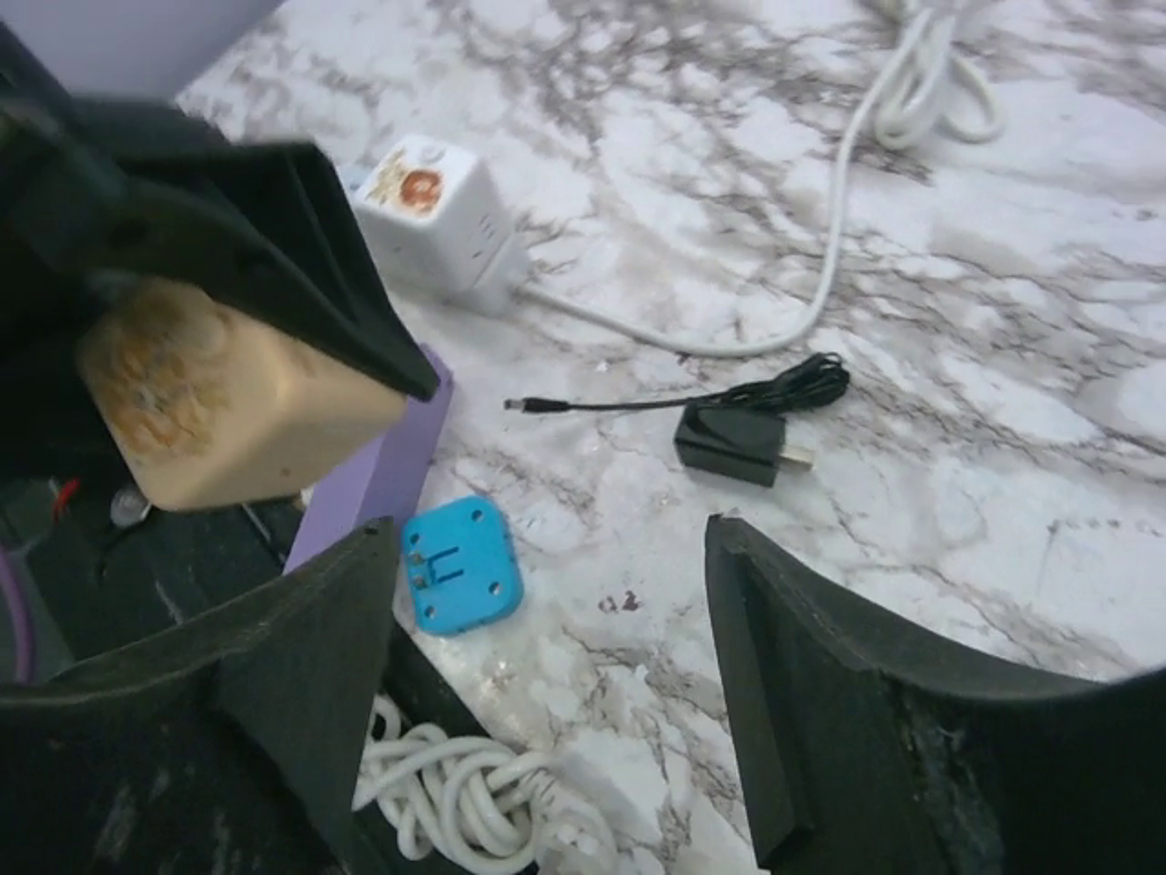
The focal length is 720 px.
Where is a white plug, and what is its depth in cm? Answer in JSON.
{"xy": [430, 214], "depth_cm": 35.6}
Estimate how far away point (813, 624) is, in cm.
9.5
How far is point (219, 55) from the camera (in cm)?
65.8
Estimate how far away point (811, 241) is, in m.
0.402
